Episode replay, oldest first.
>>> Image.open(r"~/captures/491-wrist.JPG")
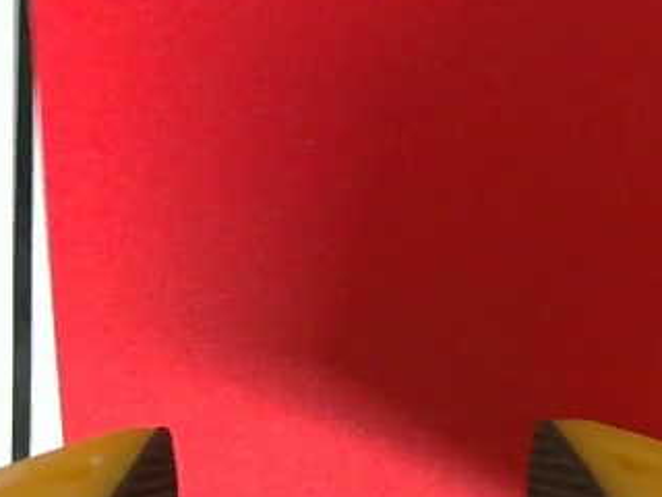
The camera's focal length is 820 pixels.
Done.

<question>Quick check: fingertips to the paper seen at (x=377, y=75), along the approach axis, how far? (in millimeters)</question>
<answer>30</answer>
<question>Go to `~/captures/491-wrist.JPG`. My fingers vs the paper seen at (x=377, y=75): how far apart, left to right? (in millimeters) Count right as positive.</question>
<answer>3</answer>
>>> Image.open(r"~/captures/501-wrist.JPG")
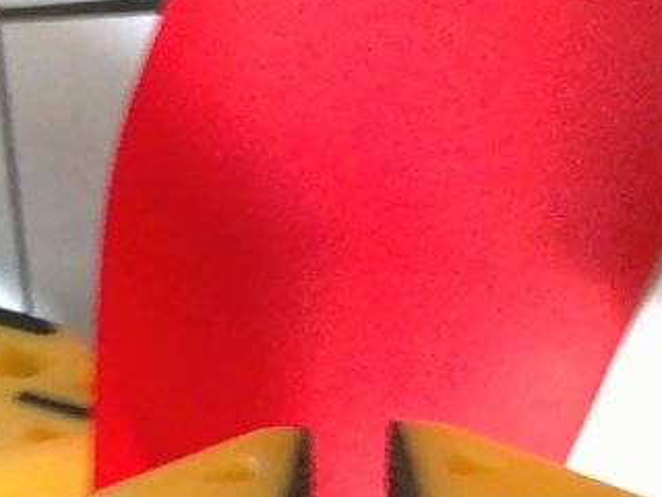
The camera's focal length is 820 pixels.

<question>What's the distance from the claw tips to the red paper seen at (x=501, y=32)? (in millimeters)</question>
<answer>61</answer>
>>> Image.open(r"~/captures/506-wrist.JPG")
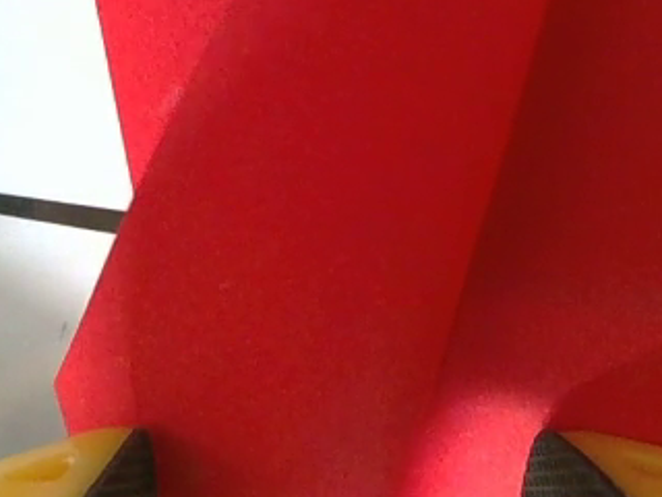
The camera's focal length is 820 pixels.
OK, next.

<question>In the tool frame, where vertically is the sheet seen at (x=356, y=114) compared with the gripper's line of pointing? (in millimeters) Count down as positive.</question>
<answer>-42</answer>
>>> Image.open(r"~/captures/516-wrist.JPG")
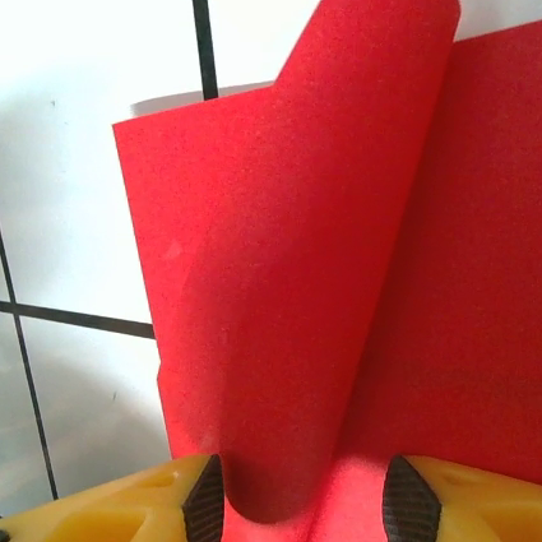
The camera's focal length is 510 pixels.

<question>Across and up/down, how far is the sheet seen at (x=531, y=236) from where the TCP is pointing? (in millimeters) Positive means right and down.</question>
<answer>[30, -48]</answer>
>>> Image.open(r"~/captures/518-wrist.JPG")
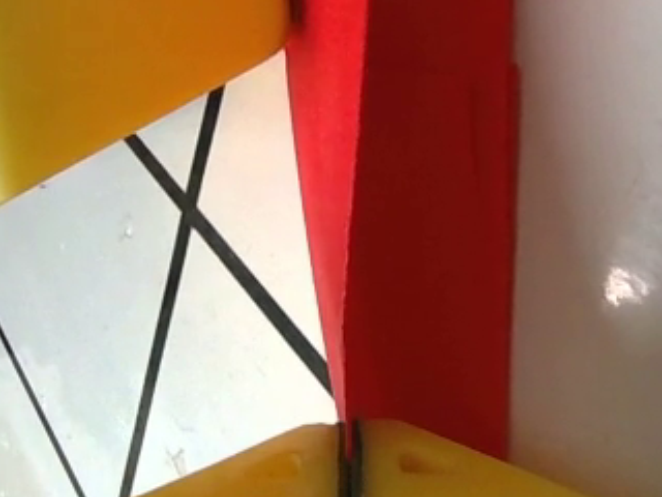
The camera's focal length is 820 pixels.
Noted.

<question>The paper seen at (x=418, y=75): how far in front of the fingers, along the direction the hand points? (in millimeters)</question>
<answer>14</answer>
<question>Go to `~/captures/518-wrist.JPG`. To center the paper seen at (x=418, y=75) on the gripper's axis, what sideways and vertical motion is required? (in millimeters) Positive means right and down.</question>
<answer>[7, -42]</answer>
